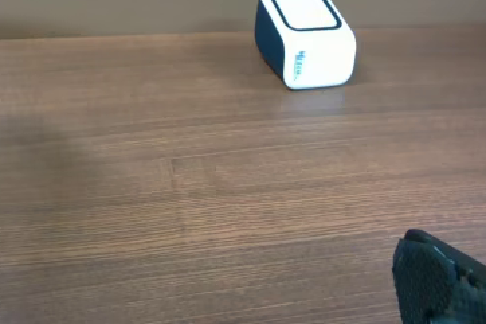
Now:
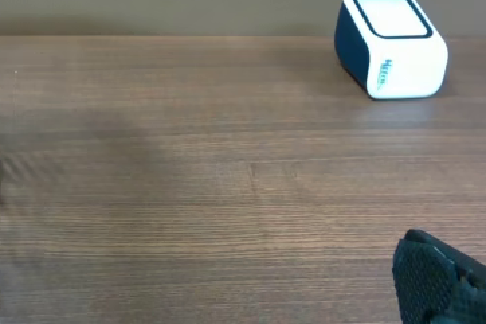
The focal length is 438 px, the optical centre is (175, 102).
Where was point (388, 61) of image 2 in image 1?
[302, 52]
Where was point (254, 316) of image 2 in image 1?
[169, 310]
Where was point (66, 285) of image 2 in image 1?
out of view
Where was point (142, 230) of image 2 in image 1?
[59, 235]
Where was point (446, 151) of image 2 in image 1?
[355, 135]
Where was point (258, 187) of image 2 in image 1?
[177, 182]
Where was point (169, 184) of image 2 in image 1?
[89, 186]
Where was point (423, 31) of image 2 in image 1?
[333, 23]
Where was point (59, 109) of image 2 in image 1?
out of view
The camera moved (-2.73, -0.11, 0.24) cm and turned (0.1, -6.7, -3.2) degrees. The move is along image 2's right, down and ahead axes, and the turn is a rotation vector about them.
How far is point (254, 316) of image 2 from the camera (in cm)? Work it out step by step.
In image 1: (169, 310)
Lens distortion: small
Without the rotation = (169, 310) rotated by (-0.1, 6.7, 3.2) degrees = (209, 312)
Parallax in x = 209 - 254 = -45 px
Pixels from centre = 209 - 175 = 34 px
Depth = (focal length · move right - pixels from centre · move ahead) / parallax = (438 · (-2.73) - 34 · 0.24) / (-45) = (-1195.74 - 8.16) / (-45) = -1203.9 / (-45) = 26.8 cm
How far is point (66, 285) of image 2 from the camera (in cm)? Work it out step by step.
In image 1: out of view, so can't triangulate
Estimated depth ≈ 27.8 cm
